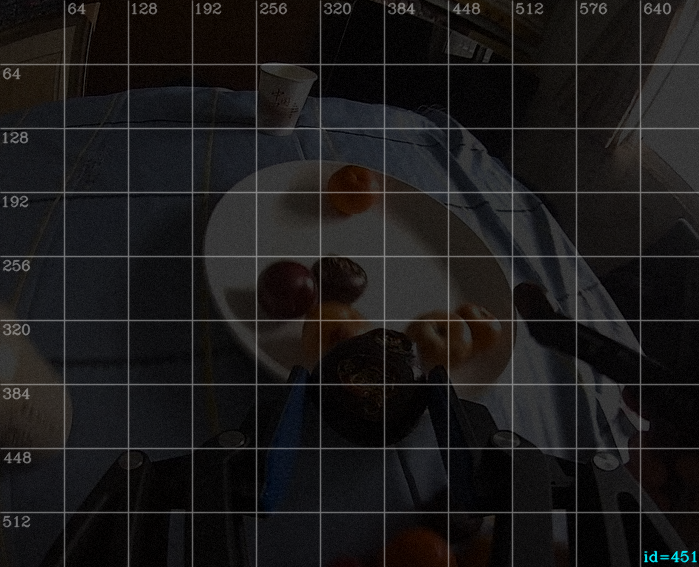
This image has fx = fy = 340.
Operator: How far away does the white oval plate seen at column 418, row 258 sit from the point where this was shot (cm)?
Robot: 32.0 cm
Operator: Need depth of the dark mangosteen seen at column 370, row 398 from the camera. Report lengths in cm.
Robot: 11.0 cm
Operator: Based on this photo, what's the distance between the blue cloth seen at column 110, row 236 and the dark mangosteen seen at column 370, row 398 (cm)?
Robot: 24.8 cm
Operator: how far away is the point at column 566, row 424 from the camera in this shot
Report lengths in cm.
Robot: 24.8 cm
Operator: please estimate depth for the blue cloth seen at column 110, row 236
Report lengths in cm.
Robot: 23.0 cm
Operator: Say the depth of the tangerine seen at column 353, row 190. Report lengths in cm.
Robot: 29.9 cm
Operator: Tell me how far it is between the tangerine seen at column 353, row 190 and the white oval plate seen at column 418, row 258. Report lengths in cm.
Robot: 8.8 cm
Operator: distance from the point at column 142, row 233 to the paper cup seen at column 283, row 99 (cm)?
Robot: 23.5 cm
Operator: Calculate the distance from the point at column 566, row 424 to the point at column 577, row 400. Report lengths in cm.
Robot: 2.6 cm
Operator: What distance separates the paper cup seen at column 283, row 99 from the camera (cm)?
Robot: 36.6 cm
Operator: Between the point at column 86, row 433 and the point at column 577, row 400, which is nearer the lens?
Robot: the point at column 86, row 433
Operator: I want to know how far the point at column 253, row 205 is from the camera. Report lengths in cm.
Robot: 26.7 cm
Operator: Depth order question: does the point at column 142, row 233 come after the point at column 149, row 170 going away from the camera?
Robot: no
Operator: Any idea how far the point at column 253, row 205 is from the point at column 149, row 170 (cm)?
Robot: 13.9 cm
